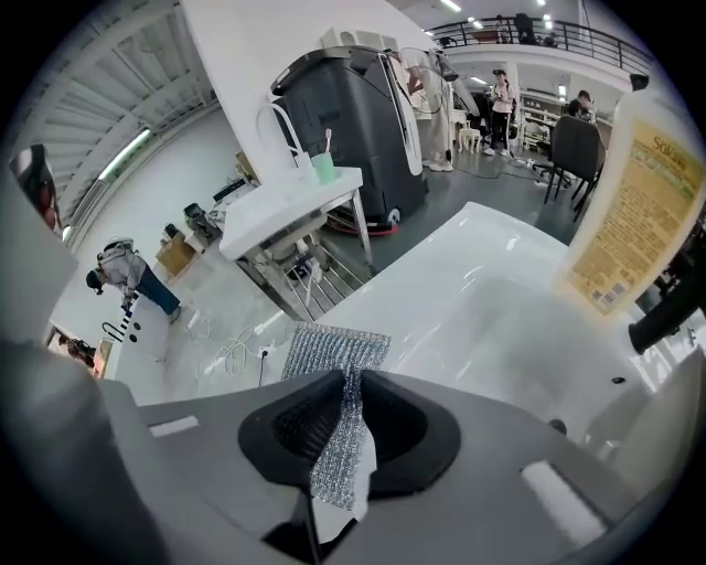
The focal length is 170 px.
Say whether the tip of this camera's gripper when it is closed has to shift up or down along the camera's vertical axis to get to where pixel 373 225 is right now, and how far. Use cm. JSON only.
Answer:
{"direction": "up", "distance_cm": 43.4}

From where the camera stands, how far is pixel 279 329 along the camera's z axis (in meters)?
1.182

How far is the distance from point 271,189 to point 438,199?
1.254m

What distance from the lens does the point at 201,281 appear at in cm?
188.7

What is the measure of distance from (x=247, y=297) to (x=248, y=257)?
4.128 ft

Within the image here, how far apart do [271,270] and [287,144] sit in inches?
39.94

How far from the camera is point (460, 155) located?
199.1 centimetres

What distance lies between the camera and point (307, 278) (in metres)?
1.218

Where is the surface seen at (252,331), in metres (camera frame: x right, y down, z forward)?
(-0.814, 0.362, 1.207)

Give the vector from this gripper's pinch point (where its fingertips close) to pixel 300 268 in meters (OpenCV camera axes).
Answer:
(-0.387, -0.191, 1.118)

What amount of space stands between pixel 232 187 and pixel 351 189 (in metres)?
1.824

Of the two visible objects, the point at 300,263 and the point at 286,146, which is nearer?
the point at 286,146

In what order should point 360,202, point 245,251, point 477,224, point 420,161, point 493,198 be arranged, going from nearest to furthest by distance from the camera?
point 477,224, point 245,251, point 360,202, point 420,161, point 493,198

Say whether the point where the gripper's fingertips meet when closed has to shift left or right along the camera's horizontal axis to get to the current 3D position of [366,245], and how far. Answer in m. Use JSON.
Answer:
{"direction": "right", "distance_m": 0.068}

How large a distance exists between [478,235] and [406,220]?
0.973 meters

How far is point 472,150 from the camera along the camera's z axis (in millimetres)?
2010

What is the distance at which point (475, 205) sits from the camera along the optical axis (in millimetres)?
244

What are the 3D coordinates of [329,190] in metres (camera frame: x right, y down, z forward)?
(-0.072, -0.296, 0.466)

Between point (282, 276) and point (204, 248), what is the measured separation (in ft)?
9.352

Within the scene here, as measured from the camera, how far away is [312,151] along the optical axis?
797mm

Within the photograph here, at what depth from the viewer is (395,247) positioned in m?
0.950

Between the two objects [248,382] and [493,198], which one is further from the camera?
[493,198]

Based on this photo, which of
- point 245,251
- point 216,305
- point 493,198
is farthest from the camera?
point 216,305

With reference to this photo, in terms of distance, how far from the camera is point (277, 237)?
0.466 m

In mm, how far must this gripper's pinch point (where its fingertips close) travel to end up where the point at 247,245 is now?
446

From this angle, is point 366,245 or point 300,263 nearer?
point 366,245

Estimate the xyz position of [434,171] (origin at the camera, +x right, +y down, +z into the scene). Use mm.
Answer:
(967, -1372, 1632)
